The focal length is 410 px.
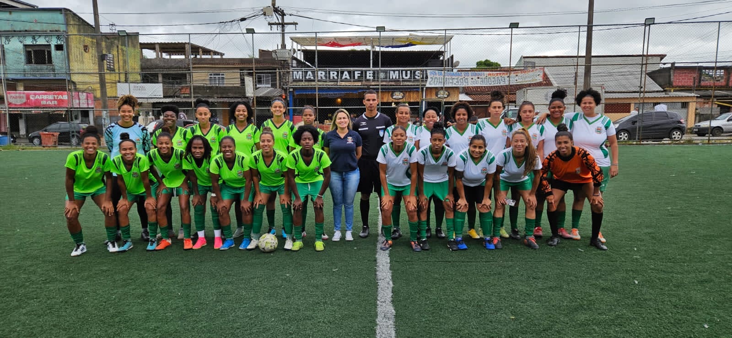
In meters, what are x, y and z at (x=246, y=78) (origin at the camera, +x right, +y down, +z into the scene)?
(-4.77, -3.61, 16.36)

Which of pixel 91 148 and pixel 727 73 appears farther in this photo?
pixel 727 73

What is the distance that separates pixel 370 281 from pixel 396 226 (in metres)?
1.55

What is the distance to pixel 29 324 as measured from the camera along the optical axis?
307cm

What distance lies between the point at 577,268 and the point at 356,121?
3190 millimetres

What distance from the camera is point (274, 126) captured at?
5.46m

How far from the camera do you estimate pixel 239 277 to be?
394 cm

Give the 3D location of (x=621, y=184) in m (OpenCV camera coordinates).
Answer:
(5.36, 0.32, 8.59)

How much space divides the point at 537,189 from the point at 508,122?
37.0 inches

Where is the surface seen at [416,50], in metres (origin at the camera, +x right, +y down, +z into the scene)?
(3.45, -8.09, 27.91)

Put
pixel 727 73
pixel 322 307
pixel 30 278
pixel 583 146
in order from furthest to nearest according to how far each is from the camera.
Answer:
pixel 727 73 → pixel 583 146 → pixel 30 278 → pixel 322 307

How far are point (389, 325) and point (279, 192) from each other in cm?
245

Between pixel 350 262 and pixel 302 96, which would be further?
pixel 302 96

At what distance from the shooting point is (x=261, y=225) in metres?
5.32

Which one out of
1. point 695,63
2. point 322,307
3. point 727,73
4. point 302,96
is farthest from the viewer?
point 727,73

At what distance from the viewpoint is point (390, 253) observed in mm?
4660

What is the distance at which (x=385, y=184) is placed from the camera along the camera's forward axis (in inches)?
188

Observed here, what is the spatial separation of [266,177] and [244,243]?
2.73 feet

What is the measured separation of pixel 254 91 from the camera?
1545cm

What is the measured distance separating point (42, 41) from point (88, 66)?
2.52 metres

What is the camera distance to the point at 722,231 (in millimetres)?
5090

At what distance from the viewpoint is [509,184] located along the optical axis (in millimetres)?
4926

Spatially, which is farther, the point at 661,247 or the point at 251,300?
the point at 661,247
